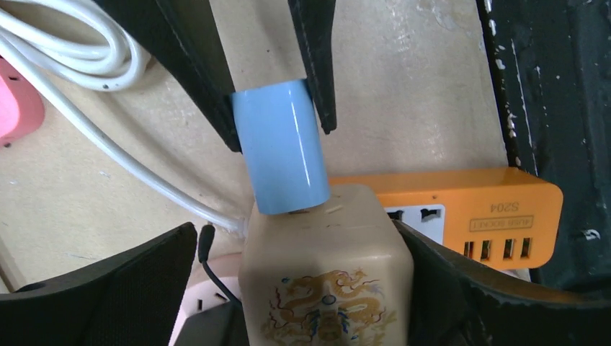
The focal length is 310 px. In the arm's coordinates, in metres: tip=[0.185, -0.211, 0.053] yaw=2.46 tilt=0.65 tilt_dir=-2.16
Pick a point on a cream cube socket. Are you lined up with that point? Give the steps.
Cream cube socket: at (328, 266)
Going straight down, the gripper lands at: (293, 226)
Error right in the image ≈ 0.017 m
Error up in the image ≈ 0.010 m (as if seen from straight overhead; perspective puts the point's pixel below the landing spot)
Image right, in the arm's axes = (cos(yaw), sin(yaw)) = (cos(2.46), sin(2.46)) = (-0.777, 0.630)
Image up, in the arm's axes = (-sin(yaw), cos(yaw)) = (-0.630, -0.777)
Move = error right × image right + error up × image up = 0.017 × (-0.777, 0.630) + 0.010 × (-0.630, -0.777) = (-0.020, 0.003) m
New position = tip + move = (0.185, -0.211) + (-0.020, 0.003) = (0.165, -0.208) m
Length of the move = √((-0.020)² + 0.003²) = 0.02022 m
Lined up (within 0.02 m)? 0.02022 ≥ 0.02, so no
